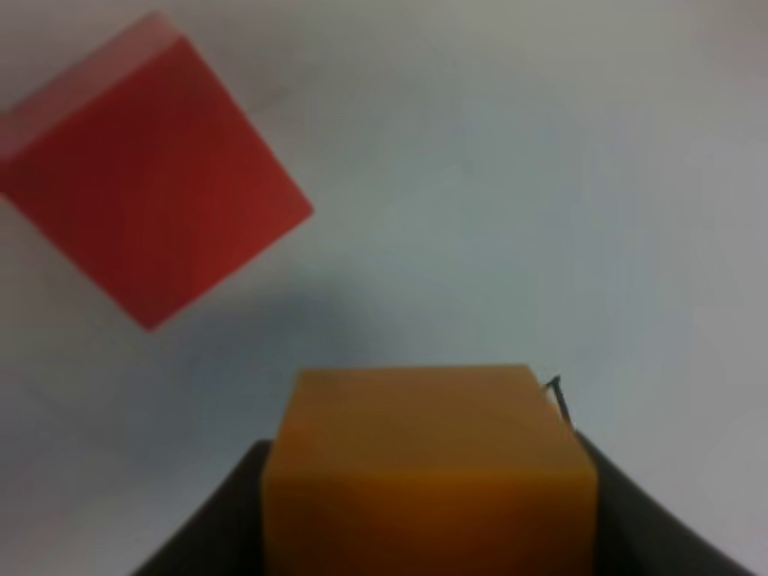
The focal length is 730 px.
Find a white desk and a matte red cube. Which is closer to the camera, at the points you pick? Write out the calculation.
White desk: pixel (540, 180), depth ≈ 20.3 cm
Matte red cube: pixel (150, 180), depth ≈ 12.4 cm
Depths: 12.4 < 20.3
Closer to the camera: matte red cube
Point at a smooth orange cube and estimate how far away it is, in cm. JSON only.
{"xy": [426, 438], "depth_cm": 10.0}
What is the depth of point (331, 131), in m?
0.174
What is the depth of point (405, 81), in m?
0.175
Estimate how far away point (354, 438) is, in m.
0.100
